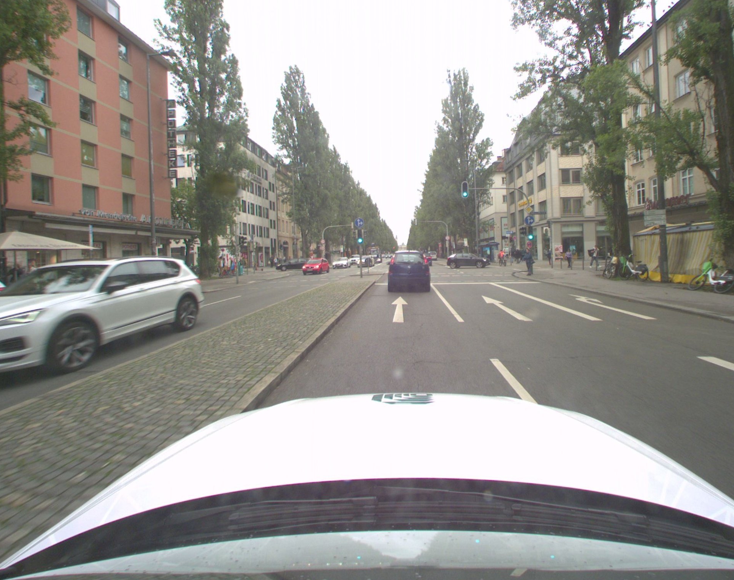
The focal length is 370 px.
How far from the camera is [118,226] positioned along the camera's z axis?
2604 centimetres

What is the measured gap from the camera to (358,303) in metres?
11.5

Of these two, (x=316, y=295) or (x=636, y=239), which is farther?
(x=636, y=239)

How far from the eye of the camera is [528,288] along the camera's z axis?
47.6ft

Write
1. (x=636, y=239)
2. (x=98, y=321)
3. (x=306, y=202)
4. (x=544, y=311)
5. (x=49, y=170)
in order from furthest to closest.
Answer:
(x=306, y=202), (x=49, y=170), (x=636, y=239), (x=544, y=311), (x=98, y=321)

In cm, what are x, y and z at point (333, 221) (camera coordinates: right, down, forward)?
(-595, -1271, 6897)

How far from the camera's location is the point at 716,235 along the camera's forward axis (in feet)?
35.9

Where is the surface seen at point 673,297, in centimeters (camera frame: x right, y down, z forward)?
(898, 24, 1021)

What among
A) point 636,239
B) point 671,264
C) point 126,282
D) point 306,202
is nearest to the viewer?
point 126,282

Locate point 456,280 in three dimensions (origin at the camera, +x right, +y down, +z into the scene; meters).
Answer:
(4.75, -0.47, 19.19)

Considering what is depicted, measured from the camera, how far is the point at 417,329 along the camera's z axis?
24.4 feet

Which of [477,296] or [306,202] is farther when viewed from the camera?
[306,202]

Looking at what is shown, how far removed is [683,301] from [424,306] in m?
7.15

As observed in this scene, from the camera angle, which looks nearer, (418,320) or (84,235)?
(418,320)

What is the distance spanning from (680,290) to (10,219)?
3074 centimetres

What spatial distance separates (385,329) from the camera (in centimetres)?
752

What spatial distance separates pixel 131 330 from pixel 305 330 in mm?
2899

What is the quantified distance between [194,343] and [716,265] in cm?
1520

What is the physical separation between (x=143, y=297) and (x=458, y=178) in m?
59.8

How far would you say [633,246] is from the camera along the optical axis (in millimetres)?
16828

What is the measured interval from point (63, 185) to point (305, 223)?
37.6m

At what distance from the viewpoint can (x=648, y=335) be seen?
621cm

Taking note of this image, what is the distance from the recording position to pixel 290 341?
20.5 ft
